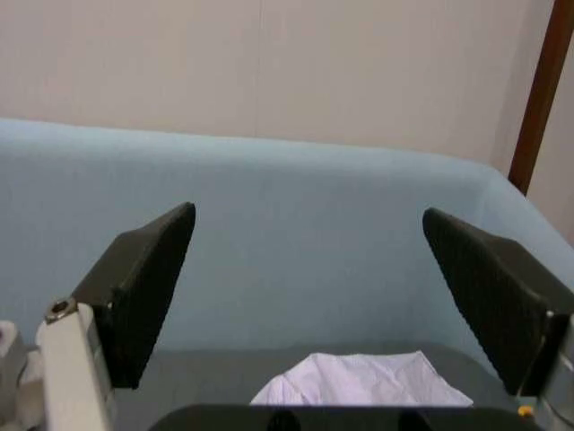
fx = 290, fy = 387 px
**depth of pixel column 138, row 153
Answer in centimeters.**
~62.2 cm.

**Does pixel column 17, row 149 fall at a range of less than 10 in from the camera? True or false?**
False.

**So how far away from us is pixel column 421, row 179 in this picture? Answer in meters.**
~0.728 m.

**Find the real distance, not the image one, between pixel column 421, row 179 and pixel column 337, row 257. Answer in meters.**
~0.257 m.

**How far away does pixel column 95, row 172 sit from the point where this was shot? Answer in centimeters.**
~61.2 cm.

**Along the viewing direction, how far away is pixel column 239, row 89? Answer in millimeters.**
~727 mm.

